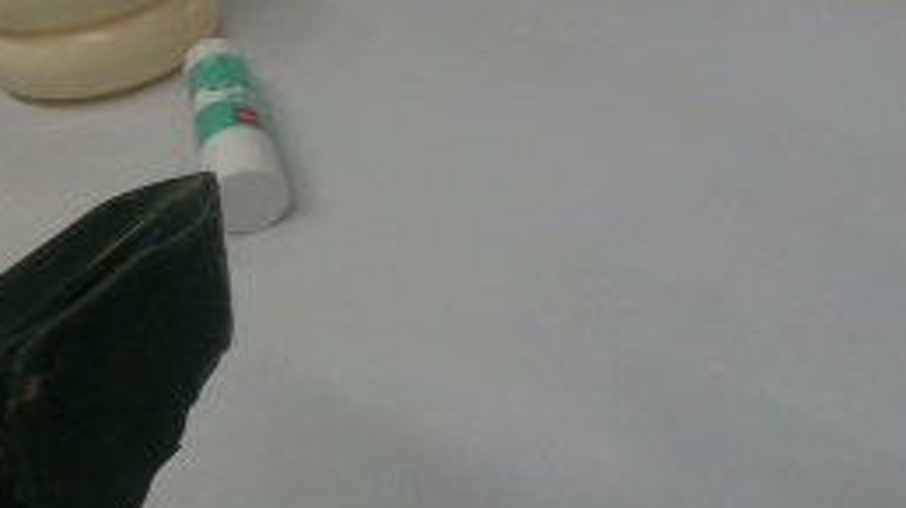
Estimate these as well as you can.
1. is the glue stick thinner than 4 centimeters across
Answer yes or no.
Yes
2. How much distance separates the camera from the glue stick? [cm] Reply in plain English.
Maybe 24.6 centimeters.
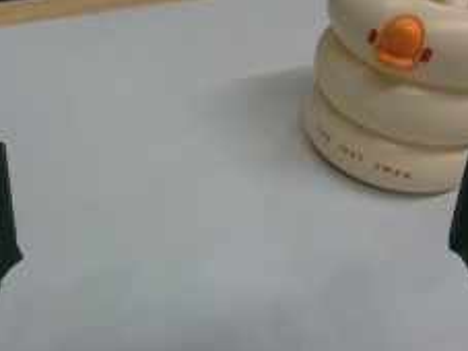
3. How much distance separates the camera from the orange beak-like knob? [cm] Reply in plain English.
Maybe 18.0 centimeters.
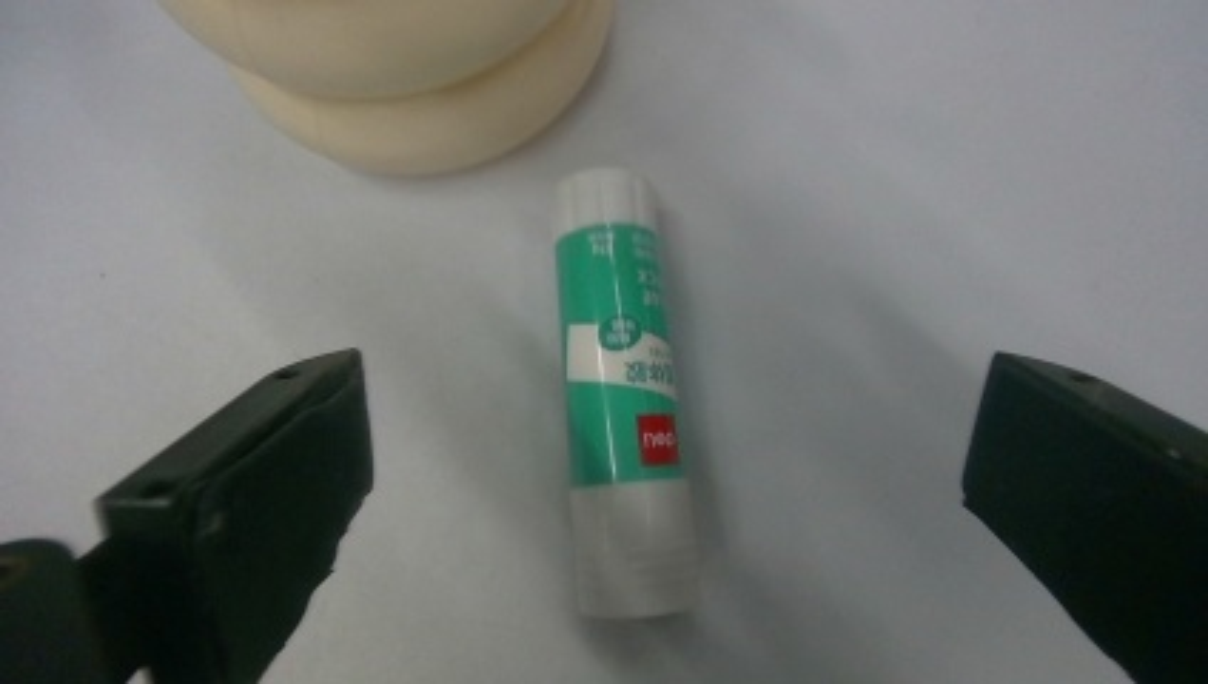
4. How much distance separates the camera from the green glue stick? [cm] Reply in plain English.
Maybe 12.3 centimeters.
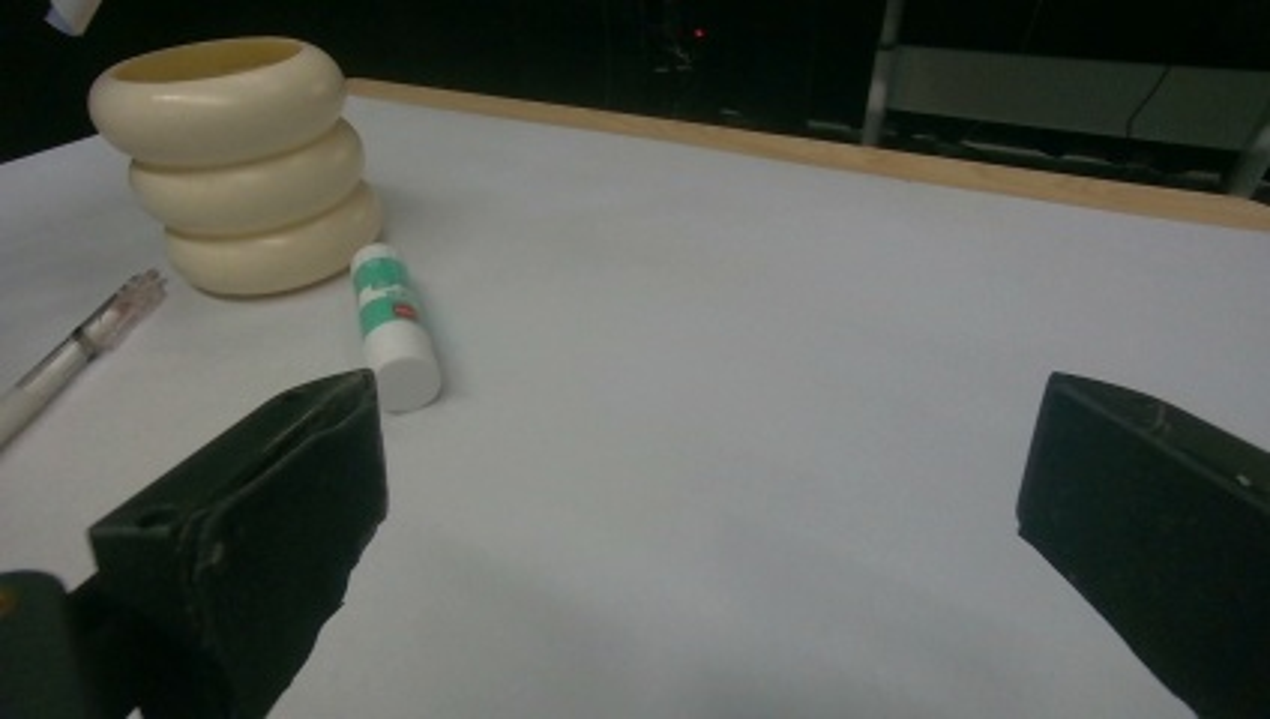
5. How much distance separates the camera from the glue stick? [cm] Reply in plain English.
Maybe 24.2 centimeters.
